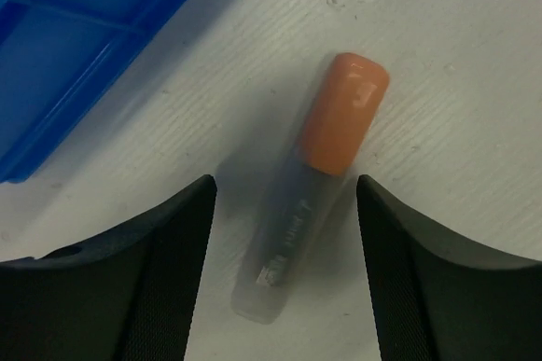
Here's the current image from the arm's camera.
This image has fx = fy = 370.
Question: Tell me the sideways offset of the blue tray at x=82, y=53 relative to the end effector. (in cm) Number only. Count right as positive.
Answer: -6.2

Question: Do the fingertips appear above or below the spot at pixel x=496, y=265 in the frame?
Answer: above

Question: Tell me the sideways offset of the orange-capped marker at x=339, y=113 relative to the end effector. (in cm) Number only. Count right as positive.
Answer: 2.2

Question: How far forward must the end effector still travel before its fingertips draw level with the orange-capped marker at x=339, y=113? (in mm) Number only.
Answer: 21

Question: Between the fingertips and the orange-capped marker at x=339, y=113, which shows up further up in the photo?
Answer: the orange-capped marker at x=339, y=113

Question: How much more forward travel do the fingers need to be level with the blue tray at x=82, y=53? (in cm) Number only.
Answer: 1.7

